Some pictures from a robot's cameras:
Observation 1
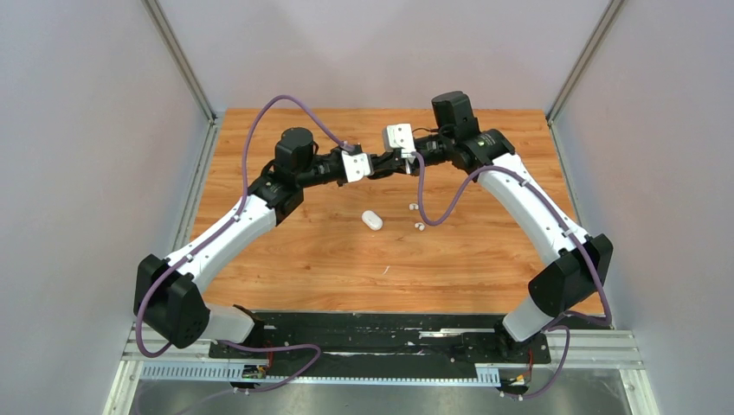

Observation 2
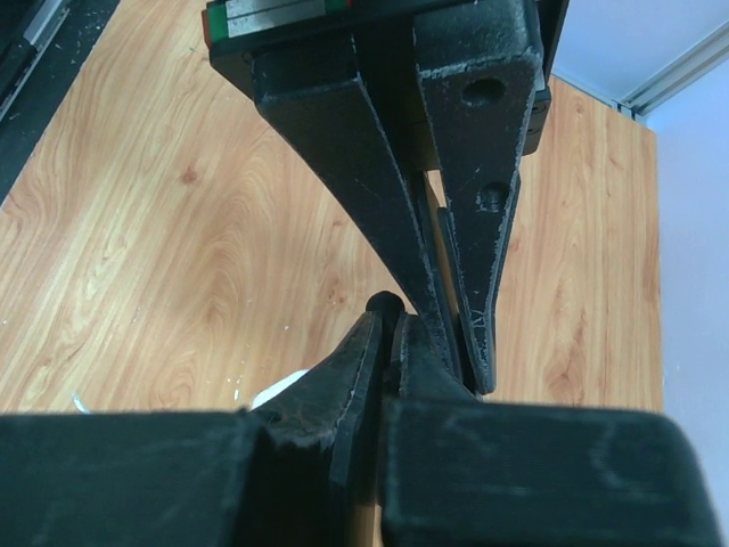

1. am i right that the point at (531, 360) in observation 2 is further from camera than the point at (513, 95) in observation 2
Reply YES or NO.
YES
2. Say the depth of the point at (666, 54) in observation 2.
680 mm or so.
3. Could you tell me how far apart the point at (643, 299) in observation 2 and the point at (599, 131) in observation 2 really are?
Estimated: 250 mm.
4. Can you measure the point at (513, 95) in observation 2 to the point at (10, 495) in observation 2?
Approximately 87 mm.
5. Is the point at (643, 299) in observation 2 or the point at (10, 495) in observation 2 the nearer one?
It's the point at (10, 495) in observation 2.
